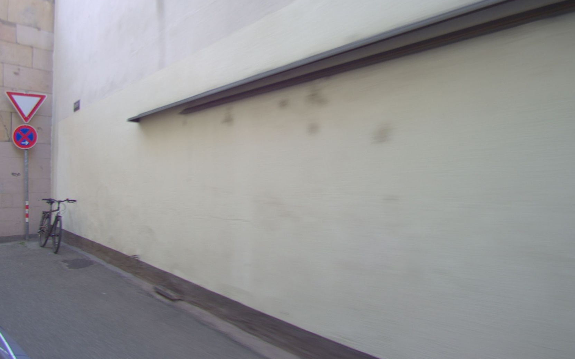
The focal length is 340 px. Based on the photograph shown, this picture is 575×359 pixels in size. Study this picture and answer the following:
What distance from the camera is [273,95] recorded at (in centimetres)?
300

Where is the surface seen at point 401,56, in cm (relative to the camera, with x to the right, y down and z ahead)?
(72, -76, 218)

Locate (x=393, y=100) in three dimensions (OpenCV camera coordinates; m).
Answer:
(0.68, -0.50, 2.23)

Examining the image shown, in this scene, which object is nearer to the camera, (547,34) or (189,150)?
(547,34)

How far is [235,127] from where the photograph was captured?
3369 mm

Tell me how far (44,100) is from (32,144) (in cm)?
115

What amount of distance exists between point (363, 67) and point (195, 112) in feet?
7.13

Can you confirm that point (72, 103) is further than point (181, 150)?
Yes

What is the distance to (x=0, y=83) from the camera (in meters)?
8.22

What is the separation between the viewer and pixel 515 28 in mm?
1770

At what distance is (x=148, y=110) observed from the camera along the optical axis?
4666mm

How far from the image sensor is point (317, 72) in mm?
2571

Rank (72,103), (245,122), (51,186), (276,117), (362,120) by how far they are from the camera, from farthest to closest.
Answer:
1. (51,186)
2. (72,103)
3. (245,122)
4. (276,117)
5. (362,120)

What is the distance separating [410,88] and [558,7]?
0.75 meters

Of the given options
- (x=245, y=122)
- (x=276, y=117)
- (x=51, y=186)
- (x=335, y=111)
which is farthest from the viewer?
(x=51, y=186)

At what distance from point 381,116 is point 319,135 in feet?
1.72

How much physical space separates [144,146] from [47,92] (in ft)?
19.6

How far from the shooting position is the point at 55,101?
28.7 ft

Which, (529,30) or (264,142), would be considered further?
(264,142)

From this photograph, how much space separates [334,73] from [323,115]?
31cm

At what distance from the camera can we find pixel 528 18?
5.73 ft

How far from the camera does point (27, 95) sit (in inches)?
327

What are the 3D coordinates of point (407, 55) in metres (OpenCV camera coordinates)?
(0.74, -0.75, 2.14)
